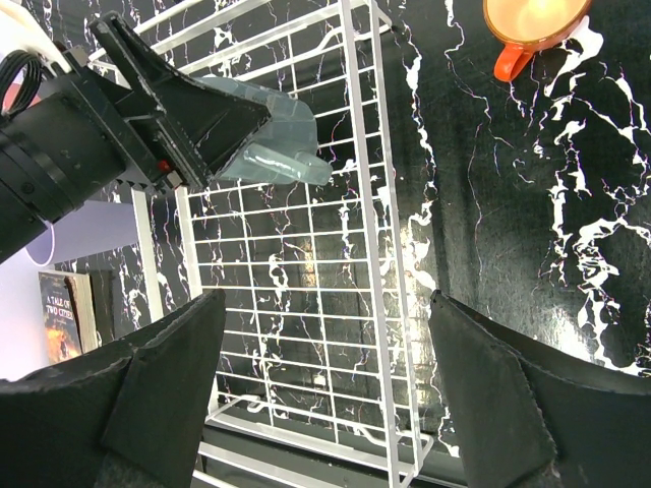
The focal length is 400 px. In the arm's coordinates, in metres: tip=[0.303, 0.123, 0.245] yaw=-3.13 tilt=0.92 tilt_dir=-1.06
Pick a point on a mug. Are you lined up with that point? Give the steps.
Mug: pixel (530, 25)
Spot straight below the gripper: (471, 248)
Error right in the picture ≈ 0.048 m
Error up in the picture ≈ 0.151 m
Picture right, in the arm's axes = (cos(yaw), sin(yaw)) = (cos(-3.13), sin(-3.13)) = (-1.000, -0.012)
Picture up, in the arm's axes = (-sin(yaw), cos(yaw)) = (0.012, -1.000)
Move = error right × picture right + error up × picture up = 0.048 × (-1.000, -0.012) + 0.151 × (0.012, -1.000) = (-0.046, -0.152) m
Goal = tip + move = (0.303, 0.123) + (-0.046, -0.152) = (0.257, -0.029) m
Distance to move = √((-0.046)² + (-0.152)²) = 0.159 m
Lined up (within 0.02 m)? 0.159 ≥ 0.02, so no
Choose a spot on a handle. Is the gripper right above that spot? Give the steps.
Handle: pixel (514, 58)
Spot straight below the gripper: (471, 248)
Error right in the picture ≈ 0.038 m
Error up in the picture ≈ 0.135 m
Picture right, in the arm's axes = (cos(yaw), sin(yaw)) = (cos(-3.13), sin(-3.13)) = (-1.000, -0.012)
Picture up, in the arm's axes = (-sin(yaw), cos(yaw)) = (0.012, -1.000)
Move = error right × picture right + error up × picture up = 0.038 × (-1.000, -0.012) + 0.135 × (0.012, -1.000) = (-0.036, -0.135) m
Goal = tip + move = (0.303, 0.123) + (-0.036, -0.135) = (0.267, -0.012) m
Distance to move = √((-0.036)² + (-0.135)²) = 0.140 m
Lined up (within 0.02 m)? 0.140 ≥ 0.02, so no
